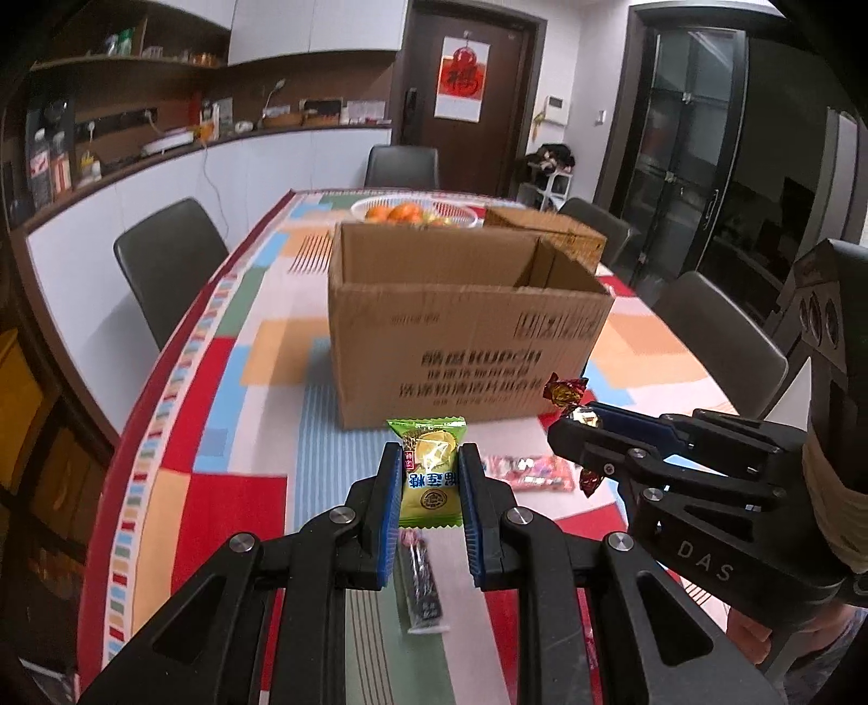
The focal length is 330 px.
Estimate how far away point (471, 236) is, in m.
0.337
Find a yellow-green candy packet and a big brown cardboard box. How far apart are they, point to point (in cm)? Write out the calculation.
Yellow-green candy packet: pixel (429, 500), depth: about 11.0 cm
Big brown cardboard box: pixel (447, 321), depth: about 23.4 cm
Gap in the image plane: about 8.0 cm
Depth gap = 23.4 - 11.0 = 12.4 cm
Straight-line distance = sqrt(gap in the image plane^2 + depth gap^2) = sqrt(8.0^2 + 12.4^2) = 14.8 cm
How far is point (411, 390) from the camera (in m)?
0.276
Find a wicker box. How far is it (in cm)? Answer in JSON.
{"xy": [568, 234], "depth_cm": 59.2}
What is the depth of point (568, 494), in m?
0.275
